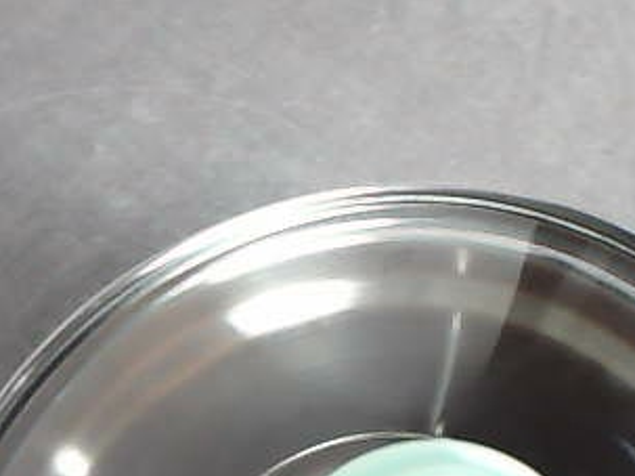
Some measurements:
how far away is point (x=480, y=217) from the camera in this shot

17.5 cm.

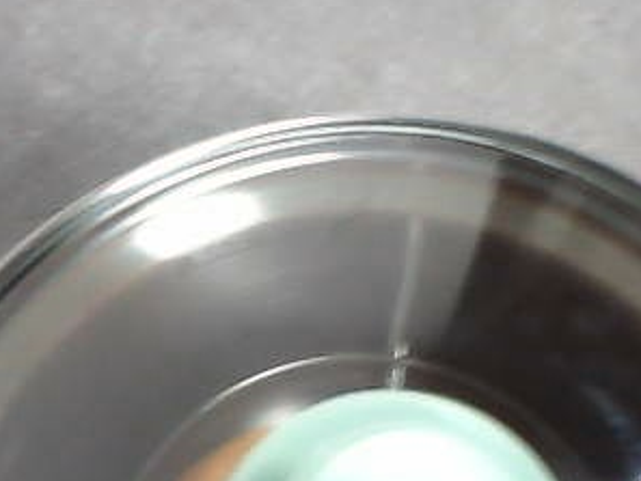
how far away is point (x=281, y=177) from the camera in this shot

17.8 cm.

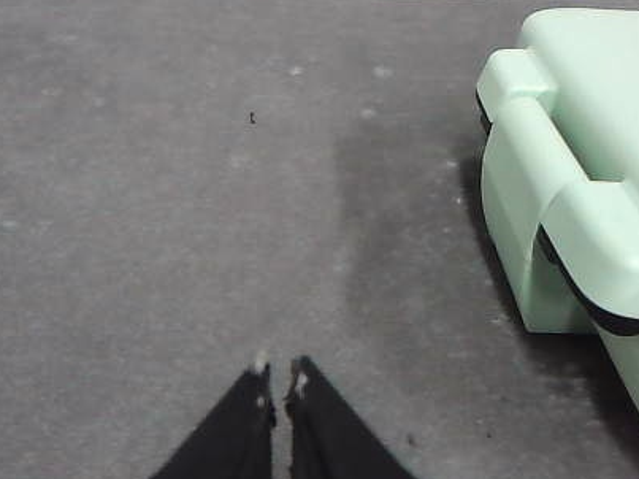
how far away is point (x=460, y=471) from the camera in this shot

25.2 cm.

